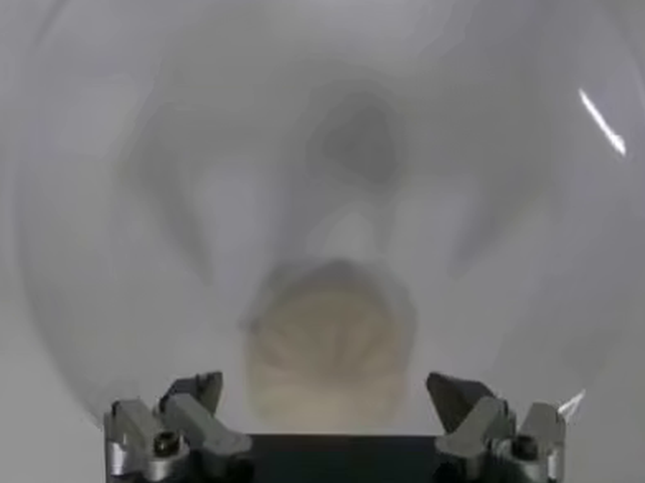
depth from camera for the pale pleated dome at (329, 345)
About 27.6 centimetres from the camera.
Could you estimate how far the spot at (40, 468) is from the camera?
It's about 27.6 centimetres away.
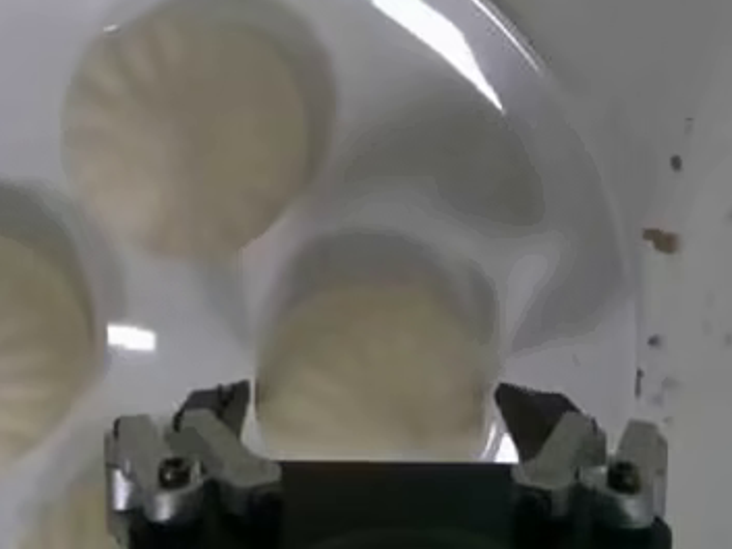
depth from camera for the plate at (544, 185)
About 23.5 centimetres from the camera.
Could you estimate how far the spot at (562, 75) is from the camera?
It's about 25.1 centimetres away.
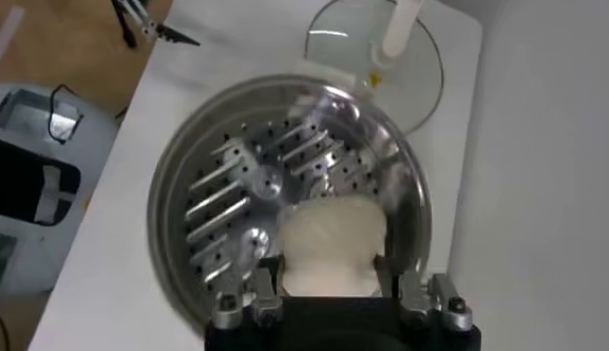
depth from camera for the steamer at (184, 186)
About 39.2 centimetres from the camera.
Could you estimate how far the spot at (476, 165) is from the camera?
It's about 65.1 centimetres away.
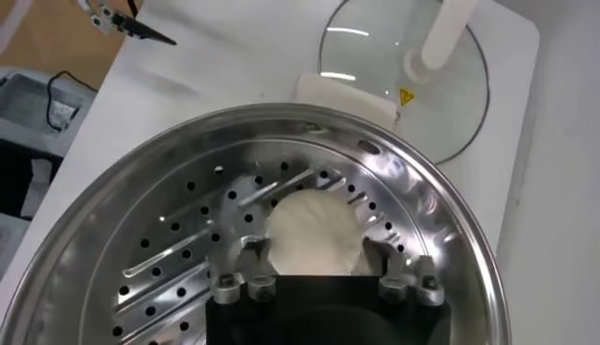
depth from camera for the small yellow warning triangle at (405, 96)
About 45.4 centimetres from the camera.
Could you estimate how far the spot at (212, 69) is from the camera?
It's about 41.1 centimetres away.
